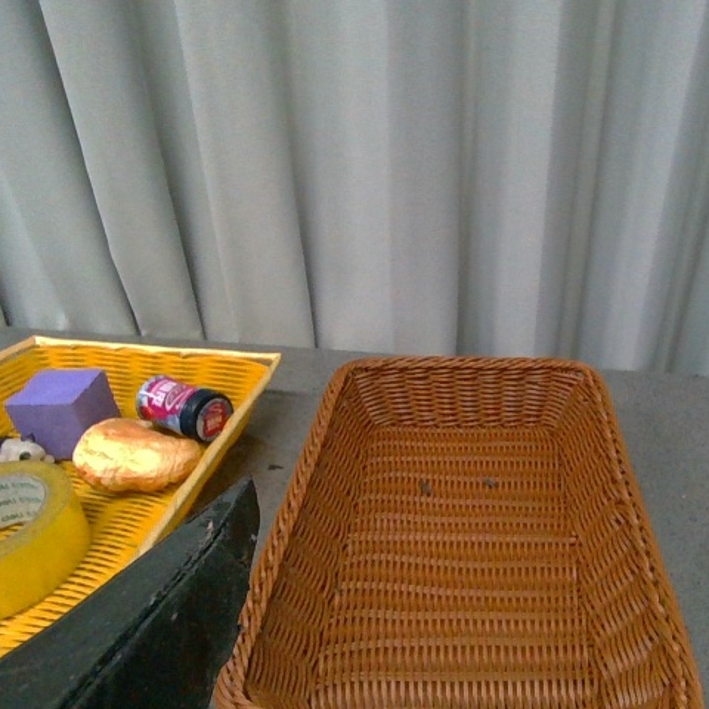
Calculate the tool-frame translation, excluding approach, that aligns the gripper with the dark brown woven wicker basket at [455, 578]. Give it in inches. Move the gripper 0.1 in to the right and 10.0 in down.
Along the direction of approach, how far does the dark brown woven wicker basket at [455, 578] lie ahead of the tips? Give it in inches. About 7.6 in, forward only.
